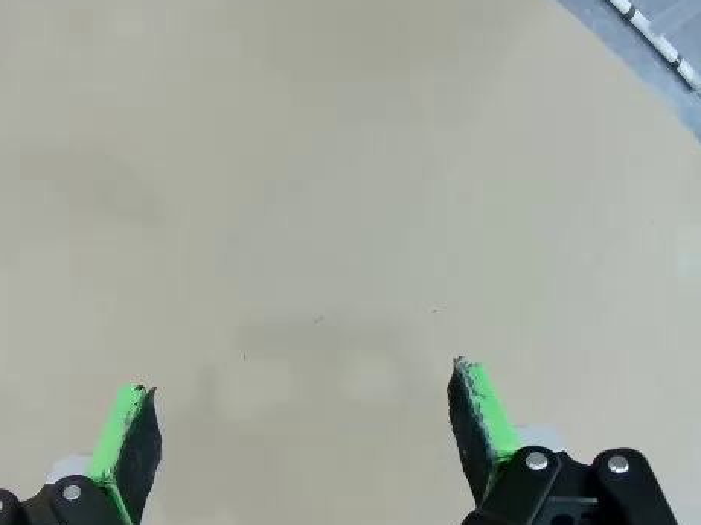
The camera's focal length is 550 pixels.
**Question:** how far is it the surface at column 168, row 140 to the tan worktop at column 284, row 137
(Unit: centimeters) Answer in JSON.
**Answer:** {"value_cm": 5.9}

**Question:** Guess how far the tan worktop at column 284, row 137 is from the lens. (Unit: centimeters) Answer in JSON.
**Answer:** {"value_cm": 27.4}

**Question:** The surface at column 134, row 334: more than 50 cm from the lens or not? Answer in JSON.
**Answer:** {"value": false}

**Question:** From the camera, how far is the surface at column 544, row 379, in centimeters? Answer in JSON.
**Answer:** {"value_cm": 29.8}

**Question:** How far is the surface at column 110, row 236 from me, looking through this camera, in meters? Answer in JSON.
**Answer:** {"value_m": 0.249}

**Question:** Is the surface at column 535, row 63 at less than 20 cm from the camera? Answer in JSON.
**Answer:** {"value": false}

